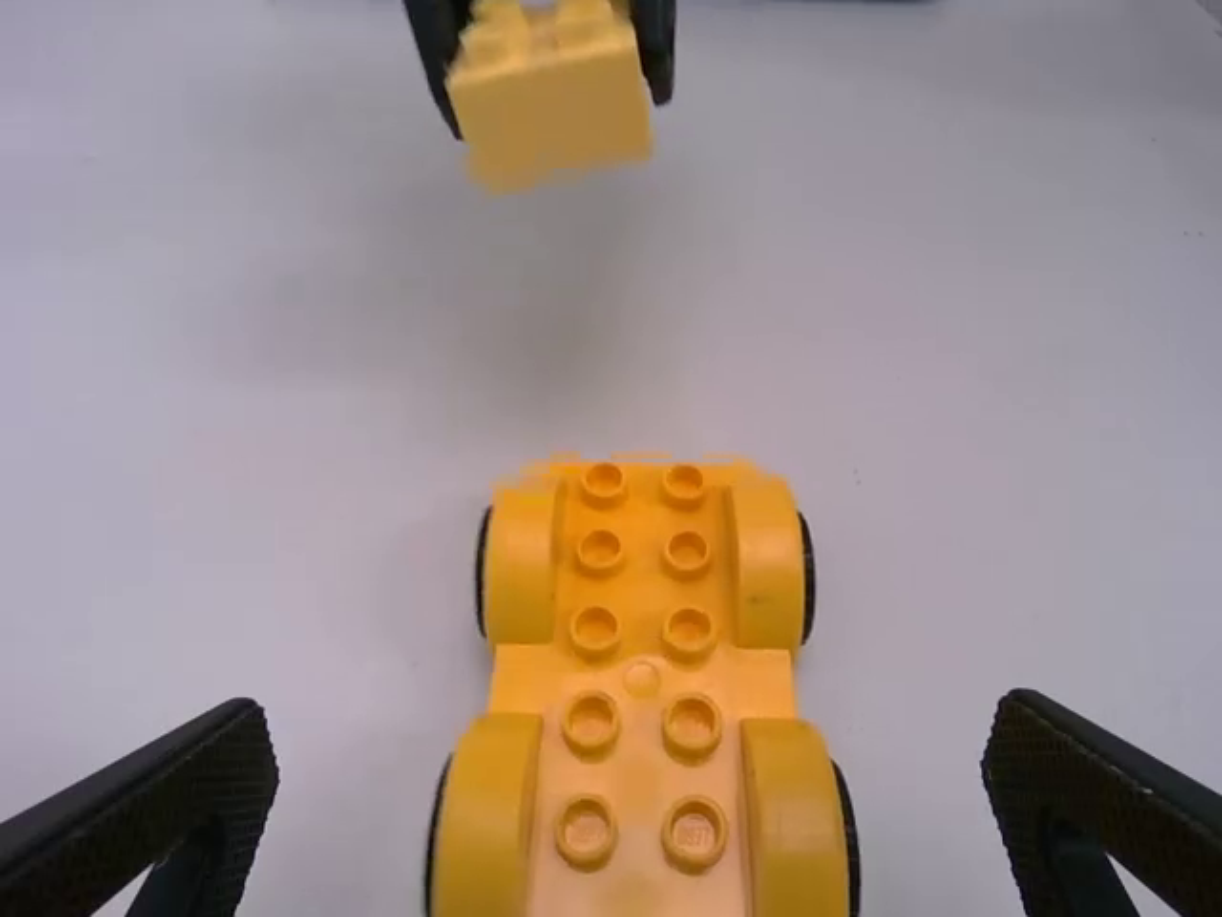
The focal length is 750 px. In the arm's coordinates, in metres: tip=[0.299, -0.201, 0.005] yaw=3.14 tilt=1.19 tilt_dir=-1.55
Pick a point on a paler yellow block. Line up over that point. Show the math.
Paler yellow block: pixel (545, 85)
Going straight down, the gripper lands at: (641, 796)
Error right in the picture ≈ -0.011 m
Error up in the picture ≈ 0.088 m
Picture right, in the arm's axes = (cos(yaw), sin(yaw)) = (cos(3.14), sin(3.14)) = (-1.000, 0.002)
Picture up, in the arm's axes = (-sin(yaw), cos(yaw)) = (-0.002, -1.000)
Move = error right × picture right + error up × picture up = -0.011 × (-1.000, 0.002) + 0.088 × (-0.002, -1.000) = (0.011, -0.088) m
Goal = tip + move = (0.299, -0.201) + (0.011, -0.088) = (0.310, -0.289) m
Length of the move = √(0.011² + (-0.088)²) = 0.089 m
Lined up before moving (within 0.02 m)? 0.089 ≥ 0.02, so no
